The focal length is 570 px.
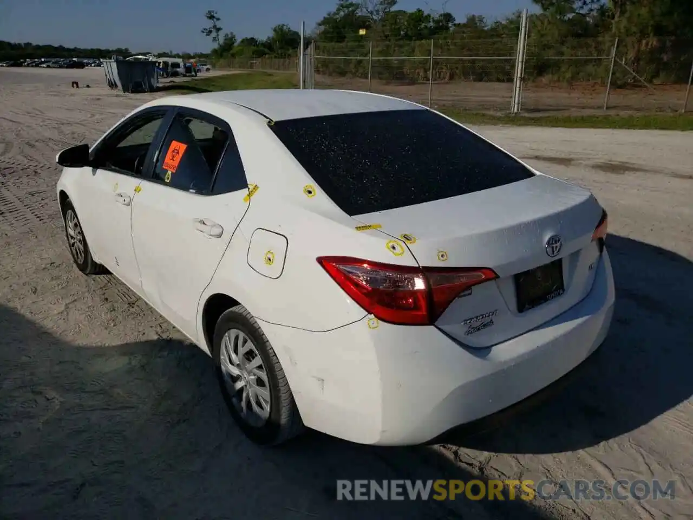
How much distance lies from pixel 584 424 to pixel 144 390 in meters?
2.45

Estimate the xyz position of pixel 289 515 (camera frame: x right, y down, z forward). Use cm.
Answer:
(-24, 110, 246)

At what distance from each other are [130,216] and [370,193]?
5.82ft

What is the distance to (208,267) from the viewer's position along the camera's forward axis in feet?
9.30

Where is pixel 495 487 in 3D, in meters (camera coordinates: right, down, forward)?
(0.68, 1.04, 2.61)

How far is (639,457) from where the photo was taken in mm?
2770

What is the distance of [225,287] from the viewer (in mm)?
2713

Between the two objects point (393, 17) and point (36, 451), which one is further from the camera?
point (393, 17)

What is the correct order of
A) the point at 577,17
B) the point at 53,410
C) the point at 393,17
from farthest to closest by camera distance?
the point at 393,17 → the point at 577,17 → the point at 53,410

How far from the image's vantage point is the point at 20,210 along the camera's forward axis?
686 centimetres

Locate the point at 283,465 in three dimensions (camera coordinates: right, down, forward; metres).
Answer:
(-0.30, 0.99, 2.76)

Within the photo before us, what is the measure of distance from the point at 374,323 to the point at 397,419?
0.41 m

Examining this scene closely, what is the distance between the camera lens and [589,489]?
2588 mm

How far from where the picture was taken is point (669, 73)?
2256cm

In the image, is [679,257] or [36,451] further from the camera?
[679,257]

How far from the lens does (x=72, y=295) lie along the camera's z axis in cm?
459

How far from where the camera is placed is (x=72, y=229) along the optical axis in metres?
4.90

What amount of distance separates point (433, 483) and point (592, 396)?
3.88 ft

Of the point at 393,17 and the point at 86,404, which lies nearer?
the point at 86,404

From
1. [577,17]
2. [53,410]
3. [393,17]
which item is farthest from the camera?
[393,17]

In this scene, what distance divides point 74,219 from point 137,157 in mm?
1229

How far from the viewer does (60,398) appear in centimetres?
326

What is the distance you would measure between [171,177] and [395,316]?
1.80 metres
